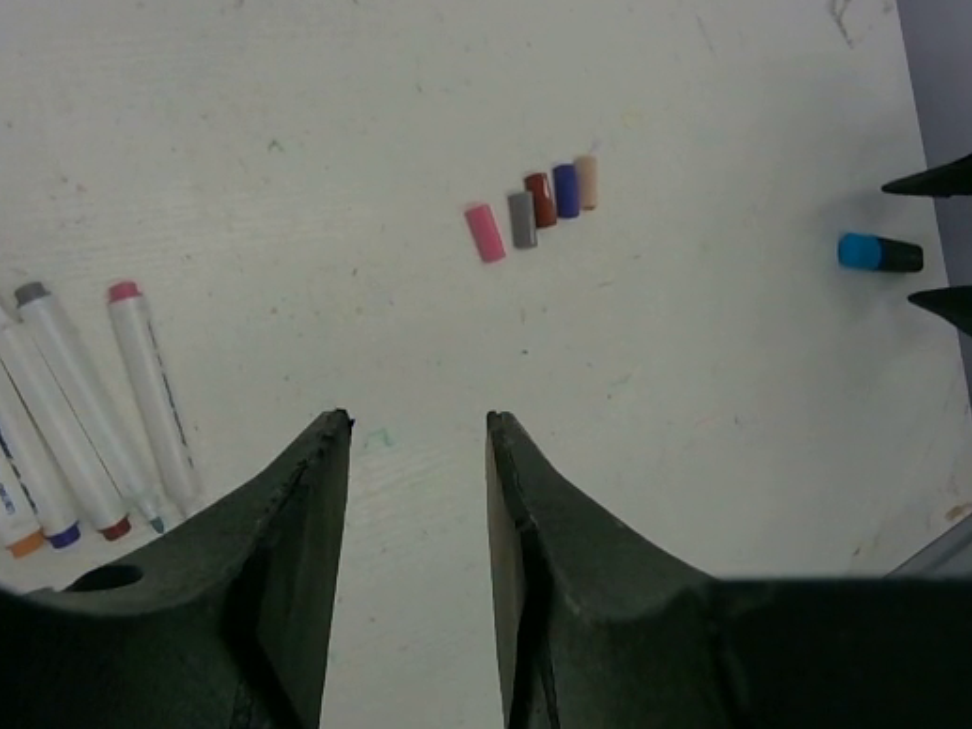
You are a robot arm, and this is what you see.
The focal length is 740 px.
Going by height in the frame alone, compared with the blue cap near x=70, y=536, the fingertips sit higher.
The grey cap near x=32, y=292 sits 8.2 inches from the gripper's fingertips.
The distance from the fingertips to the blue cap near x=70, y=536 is 8.2 inches.
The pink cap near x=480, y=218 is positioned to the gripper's right.
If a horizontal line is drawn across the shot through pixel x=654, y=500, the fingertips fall above it.
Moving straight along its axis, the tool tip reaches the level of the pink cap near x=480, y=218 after 8.3 inches.
